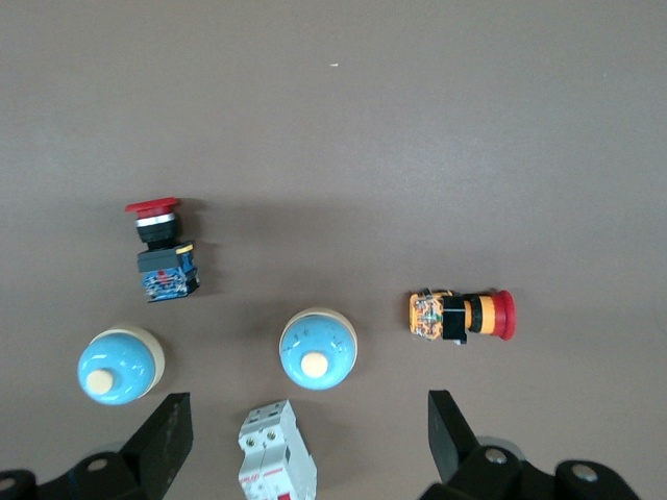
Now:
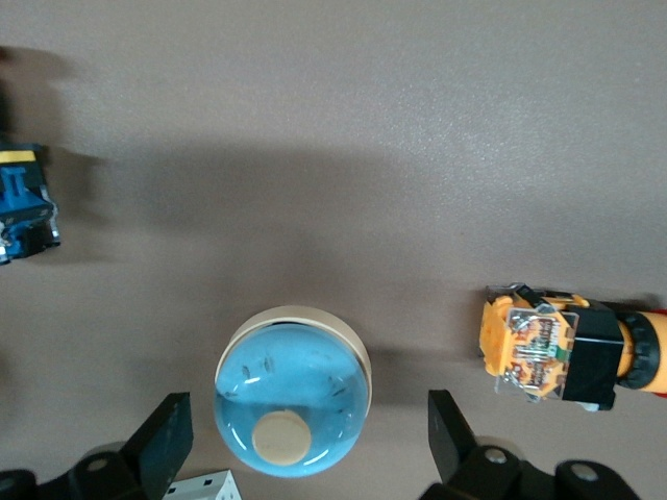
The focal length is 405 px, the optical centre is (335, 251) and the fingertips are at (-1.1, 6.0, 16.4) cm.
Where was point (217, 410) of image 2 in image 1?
[282, 357]
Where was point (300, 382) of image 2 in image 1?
[321, 340]
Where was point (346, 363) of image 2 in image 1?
[342, 330]
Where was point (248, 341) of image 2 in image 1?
[296, 324]
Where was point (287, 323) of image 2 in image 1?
[313, 315]
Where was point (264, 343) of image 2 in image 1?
[303, 324]
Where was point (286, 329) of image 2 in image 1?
[313, 318]
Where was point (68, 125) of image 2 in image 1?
[203, 228]
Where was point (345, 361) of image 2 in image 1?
[341, 330]
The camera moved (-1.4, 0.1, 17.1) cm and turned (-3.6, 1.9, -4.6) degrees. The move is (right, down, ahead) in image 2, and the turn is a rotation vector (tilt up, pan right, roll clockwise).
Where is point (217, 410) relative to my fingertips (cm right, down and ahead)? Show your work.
Same point in image 1: (282, 357)
Lens distortion: small
With the camera's turn undone = (282, 357) rotated by (3.6, -1.9, 4.6) degrees = (262, 326)
Parallax in y = 326 − 410 = -84 px
Pixels from centre = 326 − 251 = 75 px
Depth = (focal length × move down − pixels from centre × move ahead) / parallax = (405 × 0.1 − 75 × 17.1) / (-84) = (40.5 − 1282.5) / (-84) = -1242 / (-84) = 14.8 cm
Right of the camera = (x − centre x) × depth / focal length = (217 − 335) × 14.8 / 405 = -4.3 cm
Down from the camera = (y − centre y) × depth / focal length = (410 − 251) × 14.8 / 405 = 5.8 cm
From the fingertips = (right, down, depth) − fingertips = (-4.3, 5.8, 14.8) − (-1.1, 6.0, 16.4) = (-3.2, -0.2, -1.6) cm
Is that point where the fingertips would close? maybe
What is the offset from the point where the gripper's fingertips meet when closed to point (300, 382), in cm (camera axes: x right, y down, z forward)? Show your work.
Same point in image 1: (321, 340)
Lens distortion: small
With the camera's turn undone = (321, 340) rotated by (3.6, -1.9, 4.6) degrees = (302, 312)
Parallax in y = 312 − 382 = -70 px
Pixels from centre = 312 − 251 = 61 px
Depth = (focal length × move down − pixels from centre × move ahead) / parallax = (405 × 0.1 − 61 × 17.1) / (-70) = (40.5 − 1043.1) / (-70) = -1002.6 / (-70) = 14.3 cm
Right of the camera = (x − centre x) × depth / focal length = (300 − 335) × 14.3 / 405 = -1.2 cm
Down from the camera = (y − centre y) × depth / focal length = (382 − 251) × 14.3 / 405 = 4.6 cm
From the fingertips = (right, down, depth) − fingertips = (-1.2, 4.6, 14.3) − (-1.1, 6.0, 16.4) = (-0.1, -1.4, -2.1) cm
Is that point where the fingertips would close? maybe
